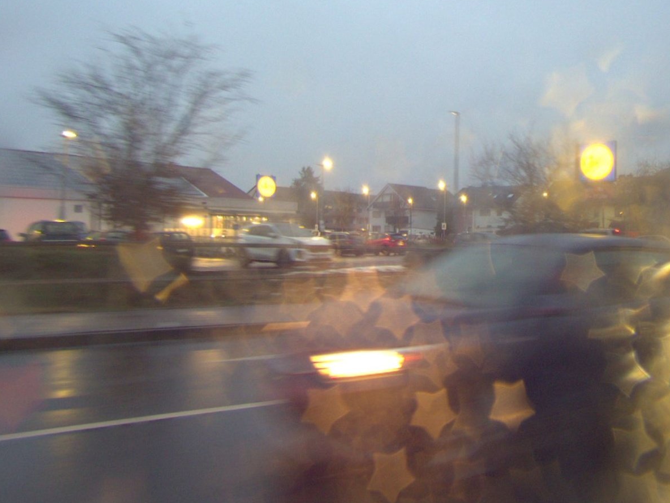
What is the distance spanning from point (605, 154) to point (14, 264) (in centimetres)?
2482

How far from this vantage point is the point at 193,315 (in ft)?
30.1

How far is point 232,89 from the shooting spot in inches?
674

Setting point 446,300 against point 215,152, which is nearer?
point 446,300

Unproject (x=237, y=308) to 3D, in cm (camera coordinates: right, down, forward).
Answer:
(-170, 96, 1027)

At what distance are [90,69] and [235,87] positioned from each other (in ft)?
12.2

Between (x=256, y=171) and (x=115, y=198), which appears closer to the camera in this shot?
(x=115, y=198)

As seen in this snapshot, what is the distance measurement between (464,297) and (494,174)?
2280 centimetres

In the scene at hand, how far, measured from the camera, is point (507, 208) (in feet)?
86.0

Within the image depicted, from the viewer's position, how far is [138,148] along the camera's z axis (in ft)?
57.3

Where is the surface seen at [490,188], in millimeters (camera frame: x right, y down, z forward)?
(7275, -2821, 25194)

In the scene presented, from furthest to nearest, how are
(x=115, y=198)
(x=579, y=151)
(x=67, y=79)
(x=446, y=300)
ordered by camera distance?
(x=579, y=151) > (x=115, y=198) > (x=67, y=79) > (x=446, y=300)

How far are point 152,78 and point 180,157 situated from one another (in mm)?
2283

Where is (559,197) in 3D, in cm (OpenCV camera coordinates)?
(1019, -235, 2418)

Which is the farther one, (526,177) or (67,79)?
(526,177)

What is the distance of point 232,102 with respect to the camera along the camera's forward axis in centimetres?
1781

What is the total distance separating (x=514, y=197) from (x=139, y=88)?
16.1 m

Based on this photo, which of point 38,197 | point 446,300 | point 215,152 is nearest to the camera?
point 446,300

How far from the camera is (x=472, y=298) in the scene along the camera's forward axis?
3405 millimetres

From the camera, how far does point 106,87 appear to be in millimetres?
16762

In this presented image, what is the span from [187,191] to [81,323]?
8561 mm

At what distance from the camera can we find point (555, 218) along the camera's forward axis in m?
23.3

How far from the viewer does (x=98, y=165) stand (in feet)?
49.8
